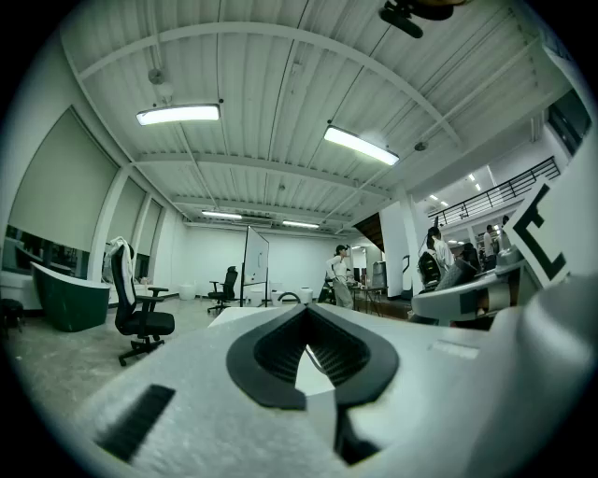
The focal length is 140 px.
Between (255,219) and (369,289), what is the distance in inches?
151.02

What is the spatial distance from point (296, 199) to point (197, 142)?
8.305 feet

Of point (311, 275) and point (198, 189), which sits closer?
point (198, 189)

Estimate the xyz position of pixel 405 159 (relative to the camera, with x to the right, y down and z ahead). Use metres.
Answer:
(1.871, -1.421, 2.059)

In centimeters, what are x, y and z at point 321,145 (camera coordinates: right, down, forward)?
(29.0, -145.5, 200.4)

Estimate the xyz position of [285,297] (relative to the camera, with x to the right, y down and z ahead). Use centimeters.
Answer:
(-66.0, 221.9, 488.7)

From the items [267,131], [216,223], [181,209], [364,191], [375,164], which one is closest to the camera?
[267,131]

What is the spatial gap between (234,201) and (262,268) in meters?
2.17

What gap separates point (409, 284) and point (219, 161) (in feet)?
15.08

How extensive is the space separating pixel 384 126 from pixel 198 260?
5946mm

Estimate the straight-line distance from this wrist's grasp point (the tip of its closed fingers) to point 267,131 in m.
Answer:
2.34

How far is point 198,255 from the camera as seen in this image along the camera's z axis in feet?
13.81

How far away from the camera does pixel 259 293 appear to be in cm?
406.1

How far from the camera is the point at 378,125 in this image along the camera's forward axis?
1549 millimetres

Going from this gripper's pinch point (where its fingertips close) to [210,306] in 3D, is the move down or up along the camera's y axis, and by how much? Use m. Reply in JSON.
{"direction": "down", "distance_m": 1.861}

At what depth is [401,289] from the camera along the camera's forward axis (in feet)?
9.79

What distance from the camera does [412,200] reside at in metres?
2.62

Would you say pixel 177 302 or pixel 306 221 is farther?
pixel 306 221

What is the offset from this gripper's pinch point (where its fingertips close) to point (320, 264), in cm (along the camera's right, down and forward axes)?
(65.0, 107.2, 545.0)

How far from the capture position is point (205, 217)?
440.8 centimetres

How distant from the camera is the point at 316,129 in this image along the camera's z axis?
1.73 m

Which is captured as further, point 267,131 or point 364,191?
point 364,191

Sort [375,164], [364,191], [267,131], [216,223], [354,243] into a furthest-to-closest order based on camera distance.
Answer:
1. [354,243]
2. [216,223]
3. [364,191]
4. [375,164]
5. [267,131]

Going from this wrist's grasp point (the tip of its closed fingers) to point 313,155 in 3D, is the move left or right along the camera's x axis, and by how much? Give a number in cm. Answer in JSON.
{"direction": "right", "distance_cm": 16.1}

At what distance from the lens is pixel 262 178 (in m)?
2.82

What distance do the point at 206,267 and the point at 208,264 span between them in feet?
0.46

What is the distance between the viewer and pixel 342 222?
4729 mm
